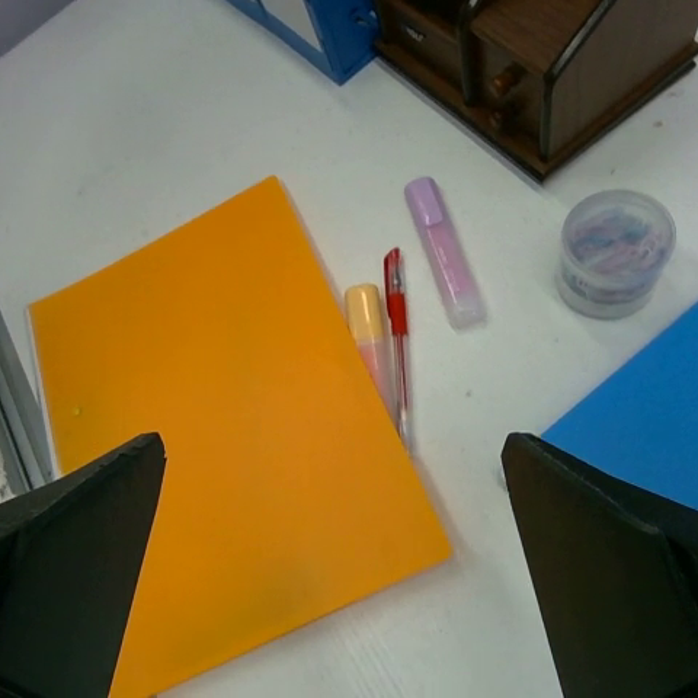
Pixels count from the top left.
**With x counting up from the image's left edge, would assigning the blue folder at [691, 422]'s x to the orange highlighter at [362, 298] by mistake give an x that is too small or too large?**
Too large.

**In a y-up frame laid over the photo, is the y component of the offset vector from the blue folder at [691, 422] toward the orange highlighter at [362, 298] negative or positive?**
Positive.

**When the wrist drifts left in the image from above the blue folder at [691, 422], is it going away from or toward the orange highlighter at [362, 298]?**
Toward.

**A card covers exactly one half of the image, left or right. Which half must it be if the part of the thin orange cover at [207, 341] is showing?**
Right.

